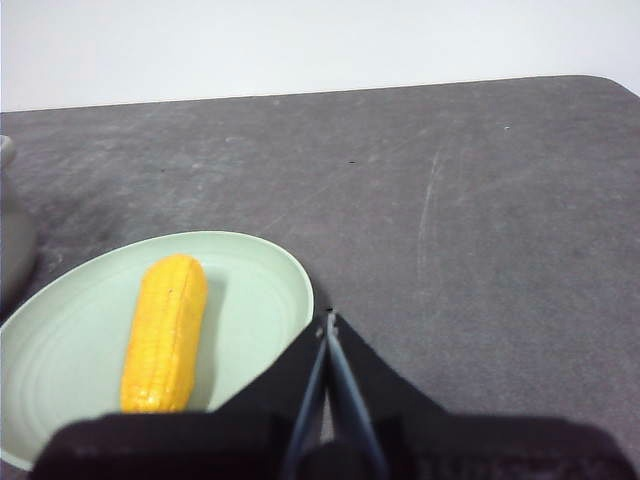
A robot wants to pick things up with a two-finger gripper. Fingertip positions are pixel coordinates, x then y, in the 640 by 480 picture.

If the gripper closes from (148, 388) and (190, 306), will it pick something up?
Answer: No

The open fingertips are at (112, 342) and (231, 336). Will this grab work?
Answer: Yes

